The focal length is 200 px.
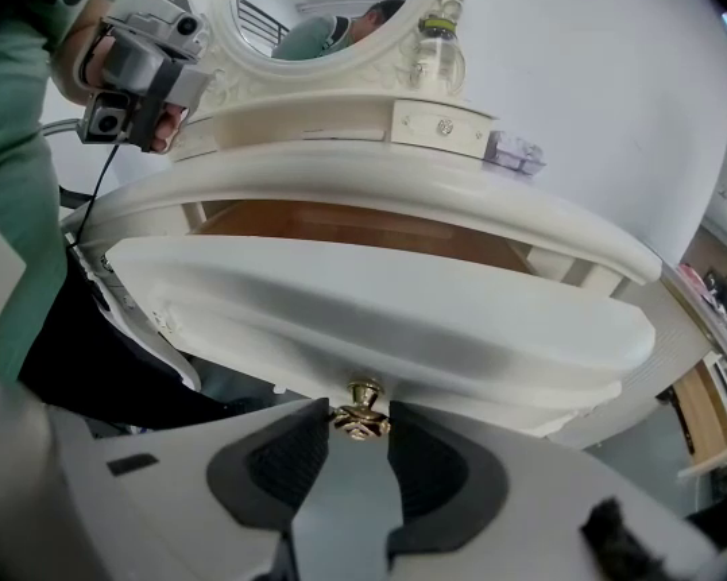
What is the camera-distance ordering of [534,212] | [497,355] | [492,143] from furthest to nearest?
[492,143], [534,212], [497,355]

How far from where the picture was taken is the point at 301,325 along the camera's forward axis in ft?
0.306

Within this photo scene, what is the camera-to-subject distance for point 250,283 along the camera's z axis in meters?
0.093

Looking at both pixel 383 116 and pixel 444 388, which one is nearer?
pixel 444 388

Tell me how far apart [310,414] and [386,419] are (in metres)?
0.040

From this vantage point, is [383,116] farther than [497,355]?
Yes

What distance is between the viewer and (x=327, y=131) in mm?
376

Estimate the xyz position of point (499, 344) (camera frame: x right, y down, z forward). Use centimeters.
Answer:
(5.6, 2.1, 7.4)

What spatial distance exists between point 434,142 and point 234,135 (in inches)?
17.18

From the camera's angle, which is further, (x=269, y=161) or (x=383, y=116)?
(x=383, y=116)

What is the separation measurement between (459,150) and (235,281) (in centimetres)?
40.2

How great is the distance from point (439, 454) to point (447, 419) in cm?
1.7

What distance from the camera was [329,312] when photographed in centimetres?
8.7

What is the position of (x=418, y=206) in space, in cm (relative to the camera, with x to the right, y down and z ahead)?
(3.1, -4.8, 11.1)

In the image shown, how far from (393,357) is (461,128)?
398mm

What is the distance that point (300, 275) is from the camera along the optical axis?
0.090 m

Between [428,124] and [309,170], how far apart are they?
31.2 cm

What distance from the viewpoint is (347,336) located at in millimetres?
90

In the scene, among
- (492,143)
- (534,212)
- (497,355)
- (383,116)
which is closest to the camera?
(497,355)

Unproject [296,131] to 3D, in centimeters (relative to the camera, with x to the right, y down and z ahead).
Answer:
(-14.7, -35.7, 38.3)

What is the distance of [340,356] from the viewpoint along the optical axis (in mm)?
95

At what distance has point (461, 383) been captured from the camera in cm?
8.6

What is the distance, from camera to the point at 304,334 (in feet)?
0.310
